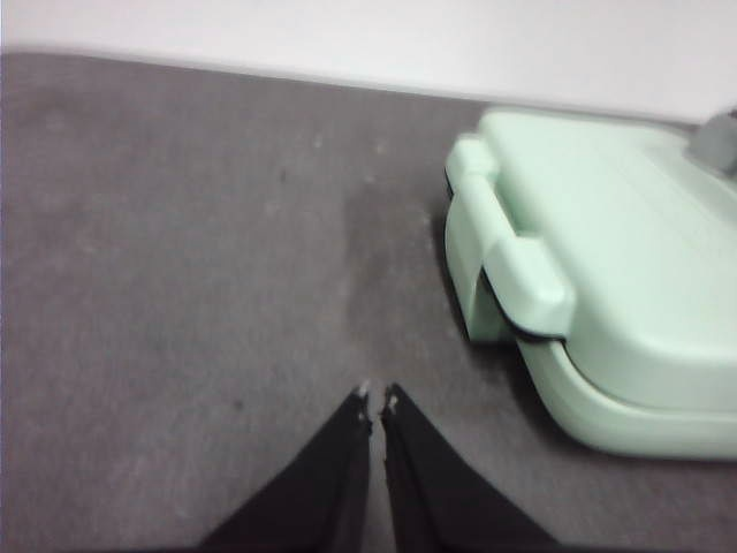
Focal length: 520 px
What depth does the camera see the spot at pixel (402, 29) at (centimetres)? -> 65.6 cm.
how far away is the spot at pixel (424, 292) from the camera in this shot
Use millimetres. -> 348 mm.
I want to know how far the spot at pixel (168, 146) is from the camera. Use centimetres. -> 47.1 cm.
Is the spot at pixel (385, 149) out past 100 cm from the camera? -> Nope.
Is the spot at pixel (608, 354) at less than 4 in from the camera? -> Nope.
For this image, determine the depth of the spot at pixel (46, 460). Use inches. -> 8.7 in.
